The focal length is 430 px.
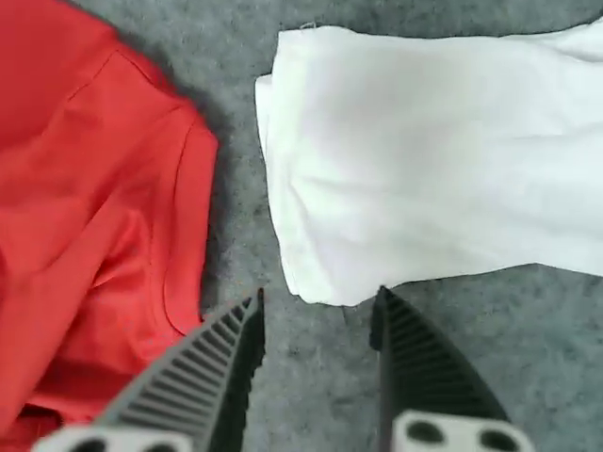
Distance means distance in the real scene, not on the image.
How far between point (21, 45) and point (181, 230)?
0.108m

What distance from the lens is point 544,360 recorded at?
0.772 ft

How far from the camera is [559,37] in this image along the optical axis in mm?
184

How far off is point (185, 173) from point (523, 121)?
0.500 feet

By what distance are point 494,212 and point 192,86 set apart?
0.495 feet

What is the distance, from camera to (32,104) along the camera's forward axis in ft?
0.624

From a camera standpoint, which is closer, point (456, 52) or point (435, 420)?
point (435, 420)

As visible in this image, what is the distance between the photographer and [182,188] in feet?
0.594

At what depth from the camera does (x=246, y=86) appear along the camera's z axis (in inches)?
7.58

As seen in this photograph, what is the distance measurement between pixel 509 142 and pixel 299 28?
0.354ft

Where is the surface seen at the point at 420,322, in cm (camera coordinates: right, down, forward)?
(3.2, 2.5, 10.9)

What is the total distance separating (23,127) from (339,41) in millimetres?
144

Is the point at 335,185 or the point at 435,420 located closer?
the point at 435,420

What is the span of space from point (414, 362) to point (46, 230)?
0.157m

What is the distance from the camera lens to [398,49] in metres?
0.187

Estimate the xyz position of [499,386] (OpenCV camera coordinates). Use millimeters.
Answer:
(113, 89, 234)

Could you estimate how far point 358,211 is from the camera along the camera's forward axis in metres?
0.202

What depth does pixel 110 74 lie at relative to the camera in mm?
187

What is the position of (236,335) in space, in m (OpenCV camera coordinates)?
(-0.014, 0.028, 0.105)

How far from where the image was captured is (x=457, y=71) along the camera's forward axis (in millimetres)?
189

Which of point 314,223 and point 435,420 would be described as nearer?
point 435,420
